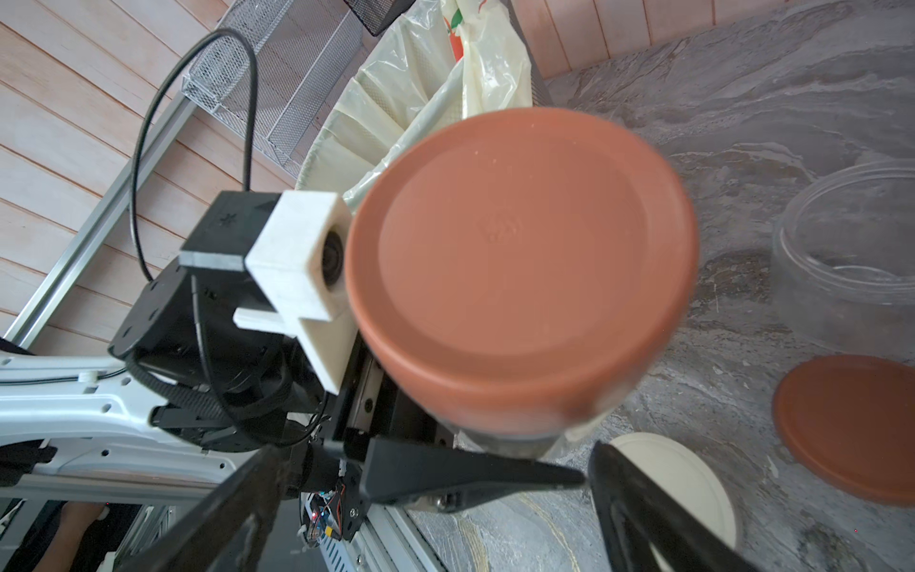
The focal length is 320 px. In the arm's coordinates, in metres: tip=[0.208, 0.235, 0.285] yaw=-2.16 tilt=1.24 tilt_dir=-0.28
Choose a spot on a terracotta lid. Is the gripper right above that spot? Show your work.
Terracotta lid: pixel (522, 243)
Spot straight below the gripper: (482, 475)
Offset right in the picture ≈ 0.052 m
Offset up in the picture ≈ 0.024 m
Picture right, in the arm's axes = (cos(yaw), sin(yaw)) = (cos(-2.16), sin(-2.16)) = (-0.556, -0.831)
Picture up, in the arm's axes = (-sin(yaw), cos(yaw)) = (0.831, -0.556)
Move = offset right · picture right + offset up · picture up = 0.052 · (-0.556, -0.831) + 0.024 · (0.831, -0.556) = (-0.009, -0.057) m
Goal = tip + move = (0.208, 0.235) + (-0.009, -0.057) = (0.199, 0.178) m
Distance to move = √((-0.009)² + (-0.057)²) = 0.058 m
Lined up (within 0.02 m)? 0.058 ≥ 0.02, so no
